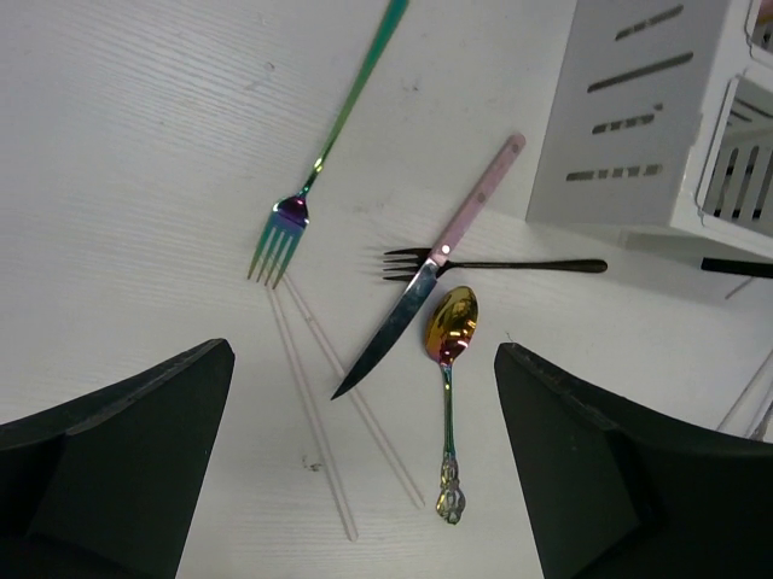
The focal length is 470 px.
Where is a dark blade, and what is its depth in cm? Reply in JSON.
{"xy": [419, 288], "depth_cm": 33.9}
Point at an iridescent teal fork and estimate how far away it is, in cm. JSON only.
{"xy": [288, 220], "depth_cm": 30.2}
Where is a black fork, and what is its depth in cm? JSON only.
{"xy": [406, 262], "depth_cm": 33.5}
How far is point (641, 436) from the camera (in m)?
0.073
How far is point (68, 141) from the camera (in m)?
0.257
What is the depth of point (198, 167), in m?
0.282
